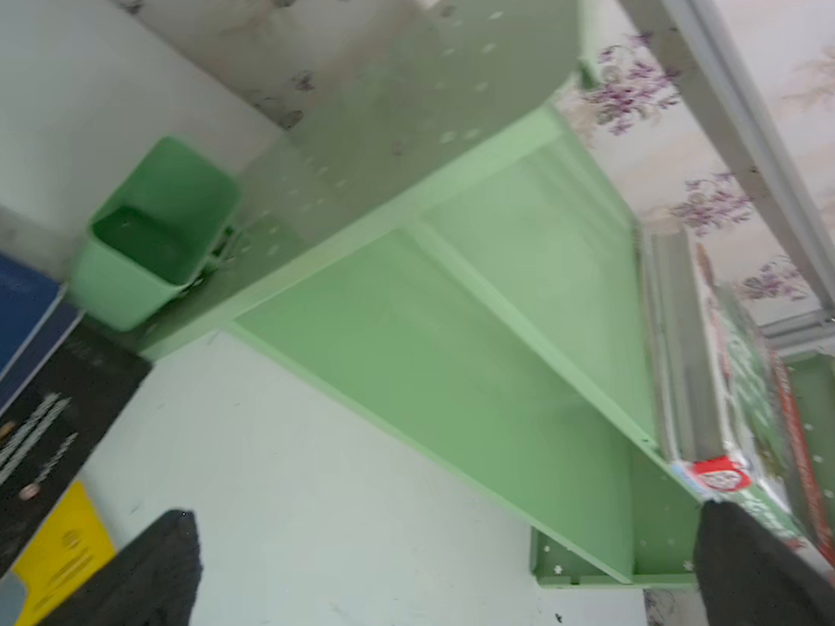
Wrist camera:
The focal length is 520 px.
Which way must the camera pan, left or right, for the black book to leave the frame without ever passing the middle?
right
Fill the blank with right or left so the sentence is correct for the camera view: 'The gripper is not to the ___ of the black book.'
left
